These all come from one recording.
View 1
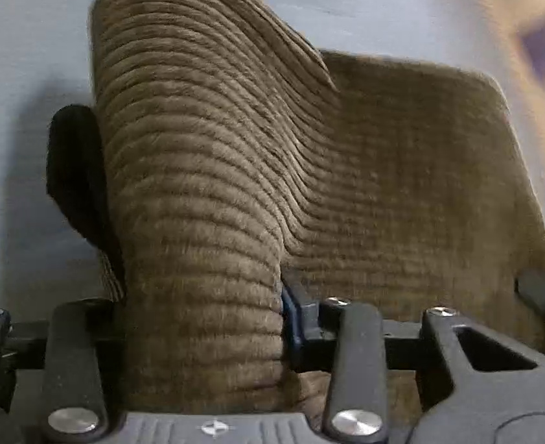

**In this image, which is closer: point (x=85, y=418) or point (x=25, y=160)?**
point (x=85, y=418)

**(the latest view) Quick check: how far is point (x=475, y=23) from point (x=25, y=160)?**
127.5 cm

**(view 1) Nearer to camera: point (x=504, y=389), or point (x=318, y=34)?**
point (x=504, y=389)

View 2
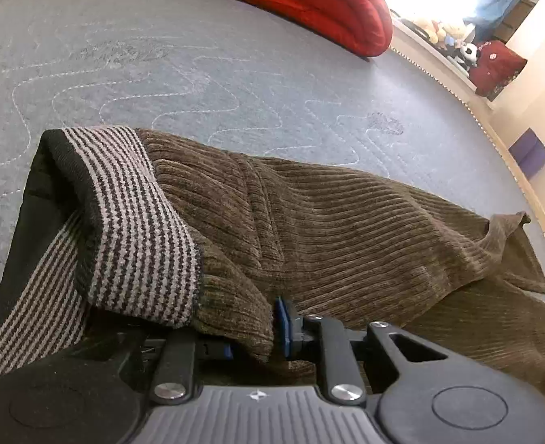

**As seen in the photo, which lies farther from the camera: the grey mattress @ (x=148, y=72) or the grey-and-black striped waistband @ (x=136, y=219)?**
the grey mattress

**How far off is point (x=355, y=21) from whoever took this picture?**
66.7 cm

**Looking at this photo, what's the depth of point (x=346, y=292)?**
15.9 cm

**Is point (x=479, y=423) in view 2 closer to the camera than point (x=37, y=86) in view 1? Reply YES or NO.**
YES

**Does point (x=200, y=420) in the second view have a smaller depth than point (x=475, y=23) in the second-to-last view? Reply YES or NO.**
YES

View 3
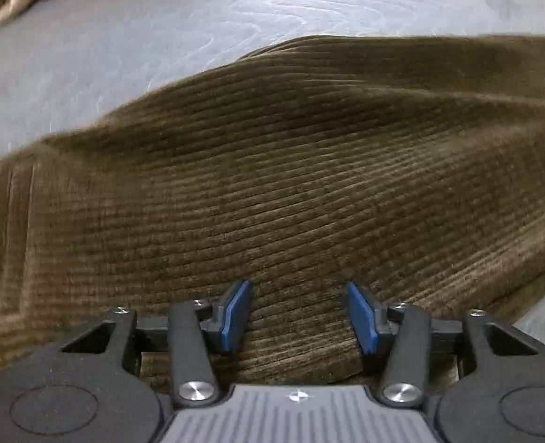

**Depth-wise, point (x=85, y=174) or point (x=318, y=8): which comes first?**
point (x=85, y=174)

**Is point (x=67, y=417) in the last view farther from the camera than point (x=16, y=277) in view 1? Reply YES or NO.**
NO

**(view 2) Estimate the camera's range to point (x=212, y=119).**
28.3 cm

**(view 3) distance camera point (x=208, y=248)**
16.1 cm

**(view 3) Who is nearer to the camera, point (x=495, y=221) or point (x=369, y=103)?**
point (x=495, y=221)

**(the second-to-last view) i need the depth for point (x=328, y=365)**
7.0 cm

